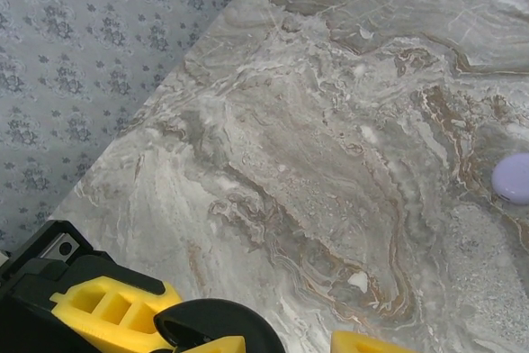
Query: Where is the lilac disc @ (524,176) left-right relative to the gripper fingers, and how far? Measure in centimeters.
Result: My estimate is 21.3 centimeters right.
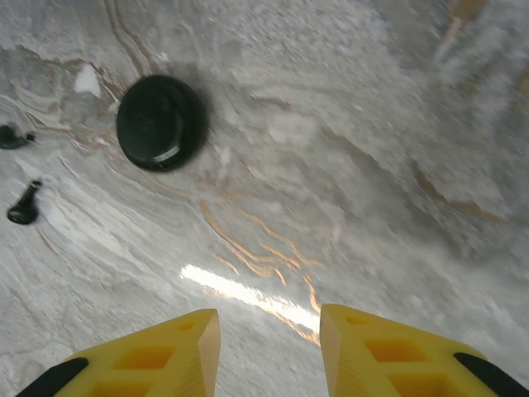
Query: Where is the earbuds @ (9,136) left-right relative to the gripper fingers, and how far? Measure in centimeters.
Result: My estimate is 17.7 centimeters left.
